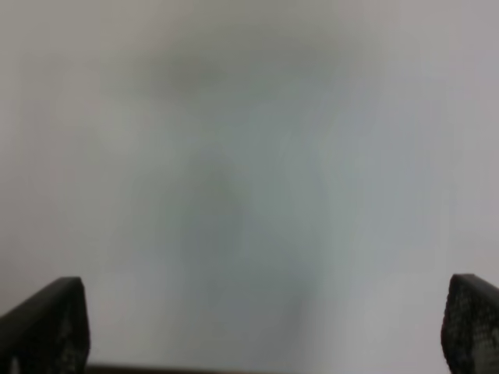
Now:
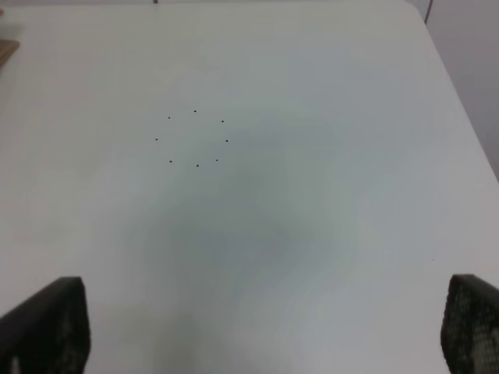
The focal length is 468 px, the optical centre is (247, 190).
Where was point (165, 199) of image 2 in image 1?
[186, 77]
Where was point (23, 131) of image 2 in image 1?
out of view
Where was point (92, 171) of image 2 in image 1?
[99, 34]
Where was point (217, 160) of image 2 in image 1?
[248, 30]
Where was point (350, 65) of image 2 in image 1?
out of view
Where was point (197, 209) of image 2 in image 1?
[223, 92]
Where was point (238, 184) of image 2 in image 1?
[272, 63]
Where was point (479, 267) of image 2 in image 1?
out of view
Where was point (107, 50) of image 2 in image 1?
out of view
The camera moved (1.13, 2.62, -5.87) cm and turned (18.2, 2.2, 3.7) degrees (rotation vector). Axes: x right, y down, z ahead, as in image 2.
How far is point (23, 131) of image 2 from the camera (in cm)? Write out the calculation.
In image 1: out of view, so can't triangulate
Estimated depth ≈ 49.7 cm
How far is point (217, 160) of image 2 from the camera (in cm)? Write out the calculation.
In image 1: (248, 30)
Lens distortion: small
Without the rotation = (248, 30) rotated by (-18.2, -2.2, -3.7) degrees = (225, 185)
Parallax in y = 185 − 160 = 25 px
Pixels from centre = 185 − 190 = -5 px
Depth = (focal length × move down − pixels from centre × move ahead) / parallax = (468 × 2.62 − (-5) × (-5.87)) / 25 = (1226.16 − 29.35) / 25 = 1196.81 / 25 = 47.9 cm
